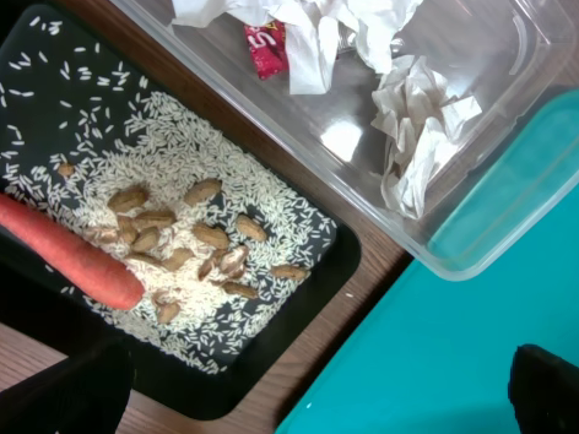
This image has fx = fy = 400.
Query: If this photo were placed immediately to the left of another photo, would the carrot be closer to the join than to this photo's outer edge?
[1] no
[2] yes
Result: 1
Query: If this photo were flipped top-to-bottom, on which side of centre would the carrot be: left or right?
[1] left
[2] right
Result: 1
